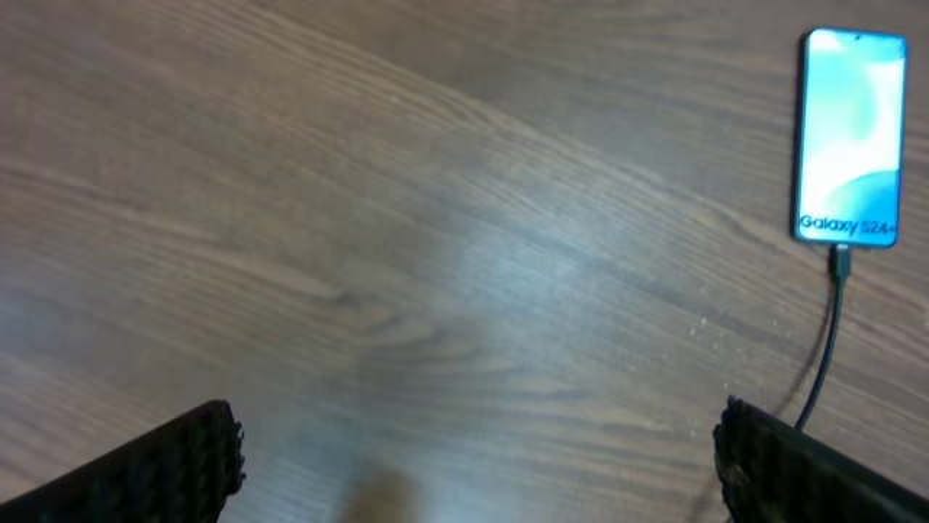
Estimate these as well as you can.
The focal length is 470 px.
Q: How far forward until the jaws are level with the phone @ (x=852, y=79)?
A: 296mm
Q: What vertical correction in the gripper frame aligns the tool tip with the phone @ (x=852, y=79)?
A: up by 42mm
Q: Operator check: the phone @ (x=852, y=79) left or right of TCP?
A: right
